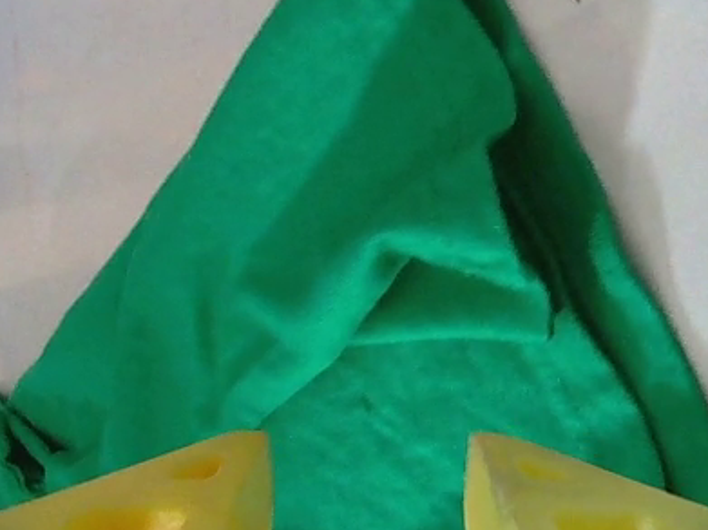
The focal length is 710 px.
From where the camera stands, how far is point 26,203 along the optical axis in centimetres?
37.1

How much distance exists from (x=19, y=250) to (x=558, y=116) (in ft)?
1.113

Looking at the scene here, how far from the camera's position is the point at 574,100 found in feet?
0.468

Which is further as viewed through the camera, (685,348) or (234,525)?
(685,348)

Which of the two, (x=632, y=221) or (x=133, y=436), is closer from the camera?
(x=632, y=221)

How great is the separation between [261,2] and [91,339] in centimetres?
18.3

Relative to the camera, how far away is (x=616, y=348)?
14.8 cm

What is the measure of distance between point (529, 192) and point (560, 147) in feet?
0.041

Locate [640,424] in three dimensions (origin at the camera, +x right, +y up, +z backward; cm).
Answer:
(5.9, -3.3, -14.8)

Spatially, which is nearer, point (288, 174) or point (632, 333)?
point (632, 333)

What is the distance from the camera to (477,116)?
15.2cm

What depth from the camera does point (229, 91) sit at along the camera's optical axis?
0.193 metres

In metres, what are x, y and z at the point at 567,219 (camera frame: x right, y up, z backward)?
(0.045, 0.010, -0.148)

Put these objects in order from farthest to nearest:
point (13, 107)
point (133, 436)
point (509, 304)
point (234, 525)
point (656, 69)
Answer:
point (13, 107) → point (133, 436) → point (509, 304) → point (656, 69) → point (234, 525)

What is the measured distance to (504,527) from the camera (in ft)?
0.239

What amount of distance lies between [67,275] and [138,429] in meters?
0.110

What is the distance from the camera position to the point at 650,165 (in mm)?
135

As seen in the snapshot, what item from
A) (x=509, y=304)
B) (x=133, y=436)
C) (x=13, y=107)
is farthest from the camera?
(x=13, y=107)

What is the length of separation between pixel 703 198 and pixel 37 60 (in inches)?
11.74

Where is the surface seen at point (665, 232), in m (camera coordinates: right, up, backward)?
(0.060, 0.006, -0.136)

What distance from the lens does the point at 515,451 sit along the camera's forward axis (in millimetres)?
86

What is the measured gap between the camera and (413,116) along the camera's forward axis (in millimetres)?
160

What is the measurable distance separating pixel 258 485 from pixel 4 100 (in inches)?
13.50
